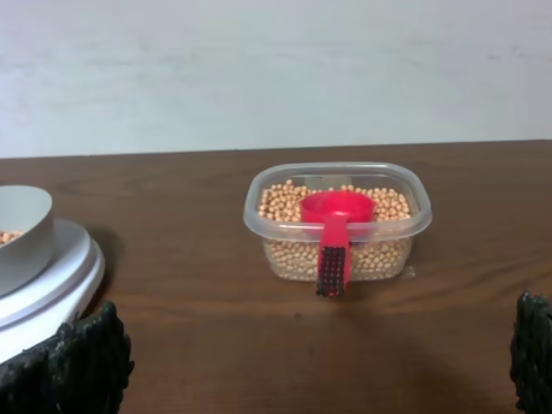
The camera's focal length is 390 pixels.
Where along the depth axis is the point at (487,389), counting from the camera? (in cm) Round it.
I'd estimate 25cm.
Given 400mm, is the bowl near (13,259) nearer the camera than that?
yes
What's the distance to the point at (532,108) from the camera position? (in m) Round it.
Estimated at 0.57m.
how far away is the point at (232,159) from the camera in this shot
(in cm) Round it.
It's 60cm away.
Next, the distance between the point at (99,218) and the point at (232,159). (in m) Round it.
They're about 0.20m apart.
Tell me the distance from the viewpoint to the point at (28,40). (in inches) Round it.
Its depth is about 22in.
